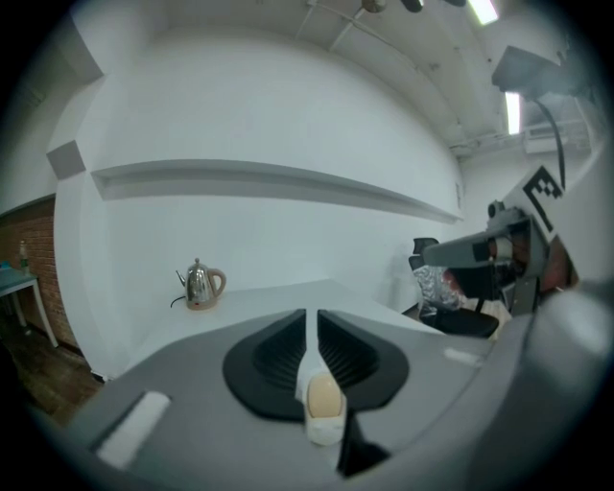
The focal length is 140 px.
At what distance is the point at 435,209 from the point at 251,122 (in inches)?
89.35

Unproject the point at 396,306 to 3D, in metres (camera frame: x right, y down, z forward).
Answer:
(1.015, 0.766, 1.453)

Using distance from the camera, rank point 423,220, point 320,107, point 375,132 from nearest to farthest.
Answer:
point 320,107
point 375,132
point 423,220

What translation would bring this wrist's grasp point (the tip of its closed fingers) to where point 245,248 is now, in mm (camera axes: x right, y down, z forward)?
(-375, -7, 676)

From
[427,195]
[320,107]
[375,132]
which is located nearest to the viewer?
[320,107]

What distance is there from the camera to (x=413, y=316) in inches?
61.26

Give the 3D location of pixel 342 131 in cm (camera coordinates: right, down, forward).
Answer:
(23.1, -75.2, 84.8)

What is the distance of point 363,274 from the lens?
1173 mm

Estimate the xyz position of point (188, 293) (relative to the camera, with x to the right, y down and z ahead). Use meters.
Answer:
(-0.544, 0.240, 0.519)

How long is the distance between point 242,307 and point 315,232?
61.9 cm

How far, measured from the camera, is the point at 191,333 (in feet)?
1.206

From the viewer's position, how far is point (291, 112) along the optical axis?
69.5 centimetres

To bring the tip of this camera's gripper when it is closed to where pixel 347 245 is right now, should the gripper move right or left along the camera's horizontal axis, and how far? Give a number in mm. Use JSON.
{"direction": "right", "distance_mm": 284}

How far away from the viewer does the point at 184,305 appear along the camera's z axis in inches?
21.00

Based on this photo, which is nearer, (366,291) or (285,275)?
(285,275)

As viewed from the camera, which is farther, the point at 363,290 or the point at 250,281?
the point at 363,290

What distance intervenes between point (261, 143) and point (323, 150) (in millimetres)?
367

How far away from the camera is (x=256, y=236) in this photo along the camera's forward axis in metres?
0.808

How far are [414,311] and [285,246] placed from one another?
206.3 cm

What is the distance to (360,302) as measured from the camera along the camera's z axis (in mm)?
659

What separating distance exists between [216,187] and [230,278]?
1.711 feet

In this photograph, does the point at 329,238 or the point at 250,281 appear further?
the point at 329,238

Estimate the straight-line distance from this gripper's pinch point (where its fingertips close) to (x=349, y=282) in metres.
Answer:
1.094

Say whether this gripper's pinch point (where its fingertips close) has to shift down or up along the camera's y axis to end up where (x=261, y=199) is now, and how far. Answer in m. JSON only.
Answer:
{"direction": "up", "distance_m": 0.292}

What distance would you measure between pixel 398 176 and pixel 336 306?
1189 mm

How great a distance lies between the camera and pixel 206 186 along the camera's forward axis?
672 millimetres

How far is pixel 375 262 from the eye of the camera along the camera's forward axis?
122.5 cm
